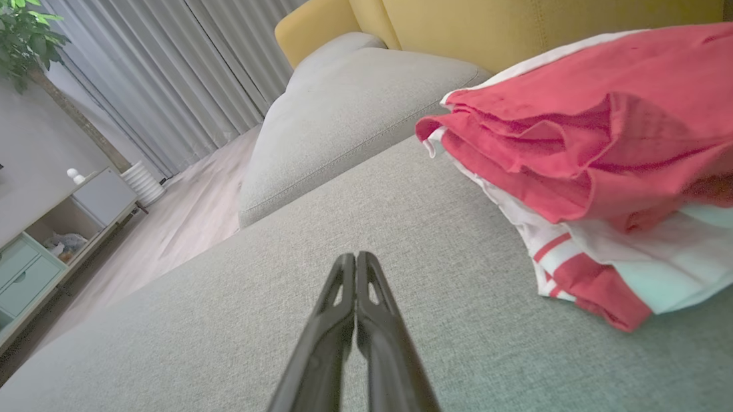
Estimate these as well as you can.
Operator: The cabinet @ [5, 271] closer than 3 m to the lens? True or false?
Robot: true
Operator: Guess how far the spot at pixel [588, 15] is from the lens.
Robot: 0.48 m
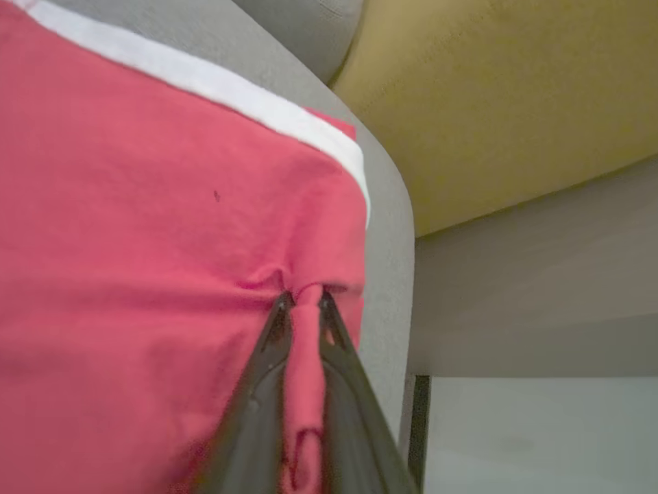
Operator: The spot at pixel [648, 143] closer than 0.2 m to the lens? True or false?
Robot: false
Operator: Guess how far the spot at pixel [494, 292] is from the lens.
Robot: 0.50 m
